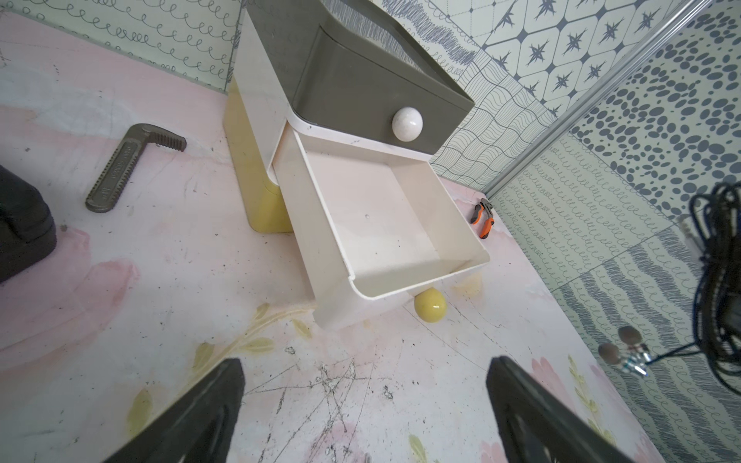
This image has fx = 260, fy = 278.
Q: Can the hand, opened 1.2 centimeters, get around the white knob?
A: Nope
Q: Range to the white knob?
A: 23.6 centimeters
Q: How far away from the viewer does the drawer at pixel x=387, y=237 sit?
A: 29.7 centimeters
